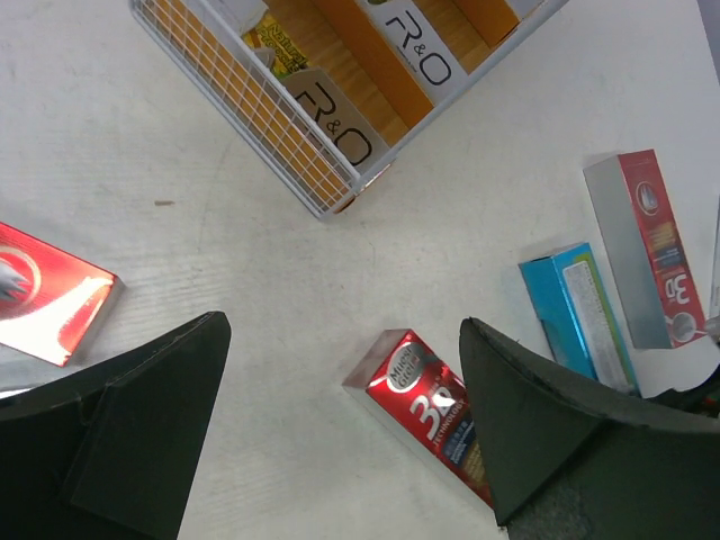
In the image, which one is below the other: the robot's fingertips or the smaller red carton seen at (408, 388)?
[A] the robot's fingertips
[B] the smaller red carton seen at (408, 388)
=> B
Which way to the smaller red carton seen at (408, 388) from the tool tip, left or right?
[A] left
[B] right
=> B
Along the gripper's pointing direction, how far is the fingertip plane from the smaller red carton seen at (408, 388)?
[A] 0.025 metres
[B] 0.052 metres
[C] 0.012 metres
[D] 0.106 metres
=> B
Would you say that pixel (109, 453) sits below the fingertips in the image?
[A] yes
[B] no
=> A
